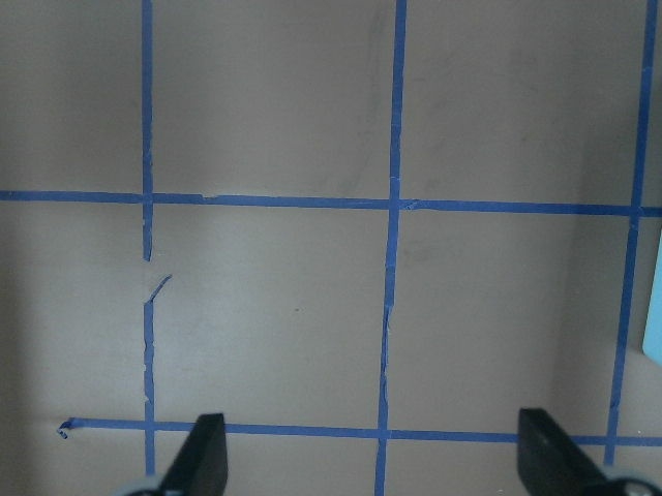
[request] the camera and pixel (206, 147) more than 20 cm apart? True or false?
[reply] True.
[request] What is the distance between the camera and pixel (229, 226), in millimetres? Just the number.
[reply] 481
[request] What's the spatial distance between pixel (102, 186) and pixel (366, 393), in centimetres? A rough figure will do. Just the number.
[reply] 34
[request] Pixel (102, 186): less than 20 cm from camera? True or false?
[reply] False.
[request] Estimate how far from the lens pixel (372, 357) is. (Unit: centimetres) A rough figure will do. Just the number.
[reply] 49
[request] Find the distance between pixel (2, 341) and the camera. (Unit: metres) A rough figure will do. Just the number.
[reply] 0.50
